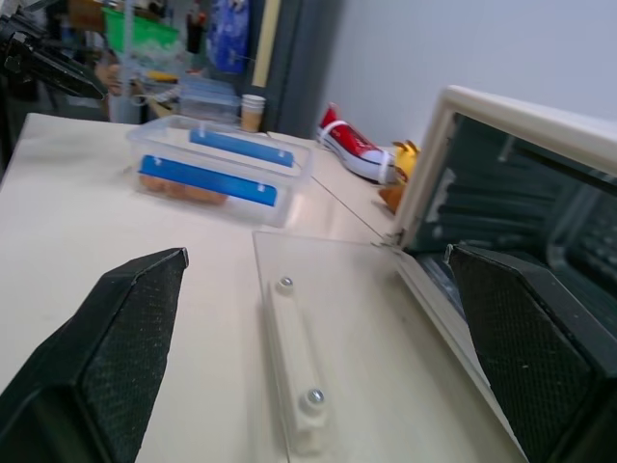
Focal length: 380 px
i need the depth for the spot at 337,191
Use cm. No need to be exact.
The camera is 59 cm from the spot at 337,191.
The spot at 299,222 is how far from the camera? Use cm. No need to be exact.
Close to 47 cm.
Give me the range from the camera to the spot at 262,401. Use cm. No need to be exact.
Estimated at 23 cm.
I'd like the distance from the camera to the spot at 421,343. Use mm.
About 306 mm.
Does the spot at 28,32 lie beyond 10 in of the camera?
yes
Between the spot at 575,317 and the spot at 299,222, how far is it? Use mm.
Around 409 mm.
